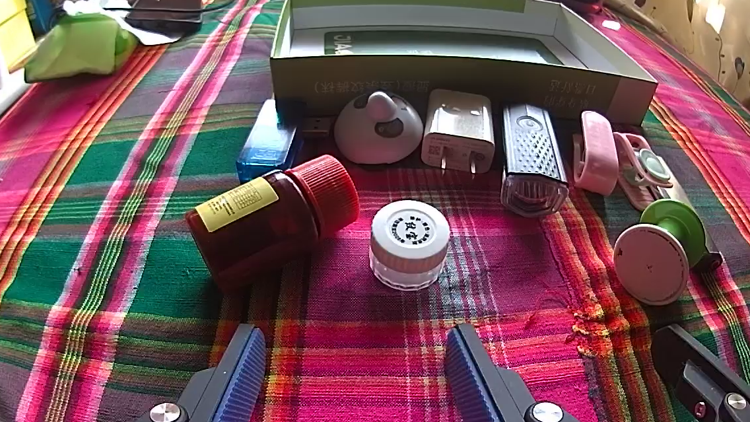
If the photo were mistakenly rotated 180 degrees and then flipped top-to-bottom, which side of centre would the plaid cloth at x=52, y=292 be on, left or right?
right
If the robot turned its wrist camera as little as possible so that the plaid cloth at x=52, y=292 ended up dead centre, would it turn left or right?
left
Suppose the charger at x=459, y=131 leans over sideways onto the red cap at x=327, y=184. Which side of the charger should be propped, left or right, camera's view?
left
